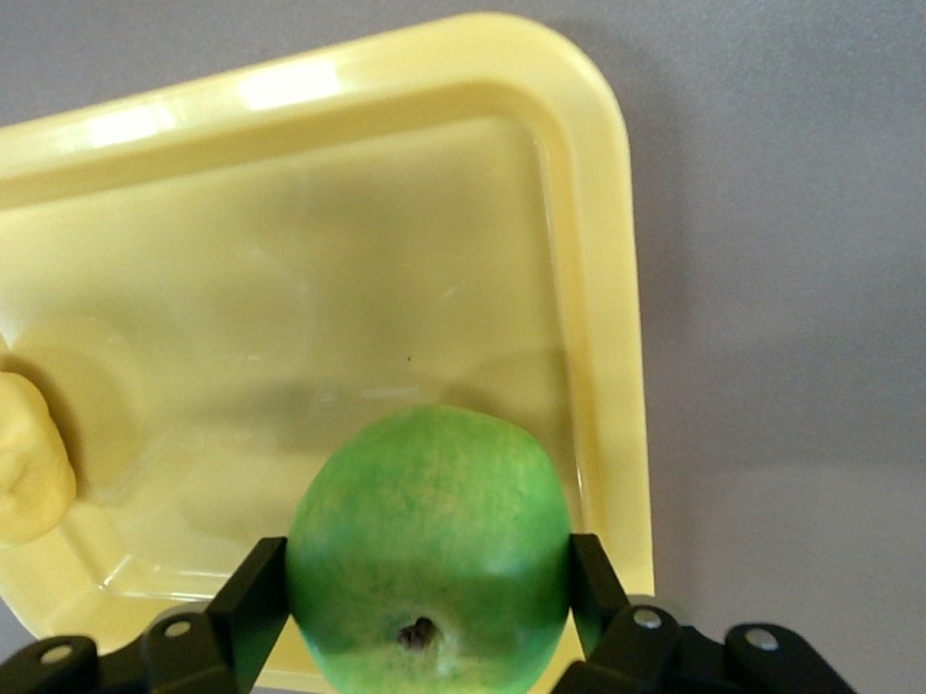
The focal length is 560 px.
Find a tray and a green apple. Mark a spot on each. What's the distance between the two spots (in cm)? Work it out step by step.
Tray: at (258, 259), depth ≈ 19.9 cm
Green apple: at (428, 542), depth ≈ 12.2 cm
Difference in the image plane ≈ 10.0 cm
Depth difference = 19.9 - 12.2 = 7.7 cm
Total distance = sqrt(difference in the image plane^2 + depth difference^2) = sqrt(10.0^2 + 7.7^2) = 12.6 cm
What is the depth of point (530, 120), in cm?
15.2
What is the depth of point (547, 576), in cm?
13.0
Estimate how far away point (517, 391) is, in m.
0.198
